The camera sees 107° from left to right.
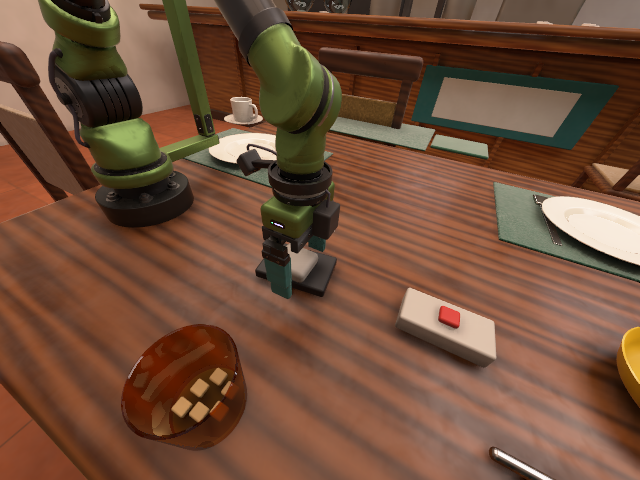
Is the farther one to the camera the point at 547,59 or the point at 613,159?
the point at 613,159

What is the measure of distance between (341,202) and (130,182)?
1.403 ft

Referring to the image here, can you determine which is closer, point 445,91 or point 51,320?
point 51,320

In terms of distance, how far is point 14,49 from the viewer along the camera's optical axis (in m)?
0.501

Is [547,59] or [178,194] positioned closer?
[178,194]

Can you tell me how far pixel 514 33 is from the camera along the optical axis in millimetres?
1628

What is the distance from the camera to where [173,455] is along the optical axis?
0.759 feet

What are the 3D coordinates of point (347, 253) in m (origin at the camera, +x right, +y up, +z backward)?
(0.052, -0.026, -0.455)

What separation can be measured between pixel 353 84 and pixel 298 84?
266.9 cm

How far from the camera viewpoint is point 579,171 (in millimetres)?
2041

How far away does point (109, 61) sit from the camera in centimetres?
34.5

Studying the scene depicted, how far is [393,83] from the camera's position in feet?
7.505

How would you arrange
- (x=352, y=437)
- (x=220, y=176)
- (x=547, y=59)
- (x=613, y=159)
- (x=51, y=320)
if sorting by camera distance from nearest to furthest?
(x=352, y=437)
(x=51, y=320)
(x=220, y=176)
(x=547, y=59)
(x=613, y=159)

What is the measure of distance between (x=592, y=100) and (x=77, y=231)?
2.938 m

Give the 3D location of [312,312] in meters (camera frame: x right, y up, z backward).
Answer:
(-0.011, -0.108, -0.356)

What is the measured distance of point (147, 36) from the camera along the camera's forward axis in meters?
3.203

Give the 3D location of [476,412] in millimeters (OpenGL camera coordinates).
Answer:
(179, -197, -272)

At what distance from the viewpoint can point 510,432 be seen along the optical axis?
10.23 inches

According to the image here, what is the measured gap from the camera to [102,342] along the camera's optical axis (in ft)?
1.006

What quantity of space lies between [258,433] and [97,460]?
150mm

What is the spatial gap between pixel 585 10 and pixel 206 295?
5.072 m

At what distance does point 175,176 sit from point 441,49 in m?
2.458

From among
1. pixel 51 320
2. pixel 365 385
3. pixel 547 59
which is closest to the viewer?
pixel 365 385
